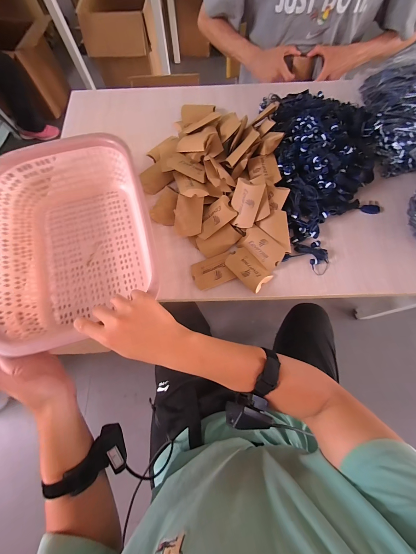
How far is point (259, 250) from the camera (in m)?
0.466
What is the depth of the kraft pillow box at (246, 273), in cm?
45.9
